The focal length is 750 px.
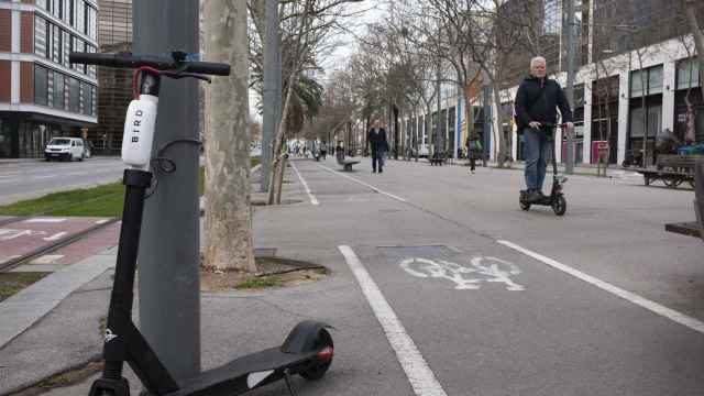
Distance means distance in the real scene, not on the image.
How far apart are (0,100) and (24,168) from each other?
25849 mm

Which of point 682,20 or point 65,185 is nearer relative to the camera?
point 65,185

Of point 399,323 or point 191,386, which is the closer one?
point 191,386

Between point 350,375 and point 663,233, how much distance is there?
6059 millimetres

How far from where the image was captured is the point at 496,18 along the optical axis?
38.2 m

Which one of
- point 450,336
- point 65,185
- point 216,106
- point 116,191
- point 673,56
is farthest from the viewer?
point 673,56

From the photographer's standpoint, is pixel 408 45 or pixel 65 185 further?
pixel 408 45

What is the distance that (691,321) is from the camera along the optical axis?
4.65 m

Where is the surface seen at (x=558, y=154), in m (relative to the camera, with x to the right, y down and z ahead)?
(17.02, -3.59, 62.28)

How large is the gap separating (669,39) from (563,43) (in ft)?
32.9

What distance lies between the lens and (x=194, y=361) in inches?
128

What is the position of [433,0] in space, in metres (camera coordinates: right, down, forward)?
(4.25, -10.23, 39.09)

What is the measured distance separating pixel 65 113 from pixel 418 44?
3884cm

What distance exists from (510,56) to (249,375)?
47.8 meters

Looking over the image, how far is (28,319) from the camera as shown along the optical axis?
4797 millimetres

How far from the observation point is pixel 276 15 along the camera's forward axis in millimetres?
16625

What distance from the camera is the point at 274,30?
16906 mm

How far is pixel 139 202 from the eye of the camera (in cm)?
269

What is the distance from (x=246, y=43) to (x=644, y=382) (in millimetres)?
4028

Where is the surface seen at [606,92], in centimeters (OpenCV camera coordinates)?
(1631, -673, 4834)

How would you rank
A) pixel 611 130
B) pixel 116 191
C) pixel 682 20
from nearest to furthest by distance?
pixel 116 191 < pixel 682 20 < pixel 611 130

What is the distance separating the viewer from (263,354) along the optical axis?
3566mm

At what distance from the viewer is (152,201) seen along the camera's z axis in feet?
10.3
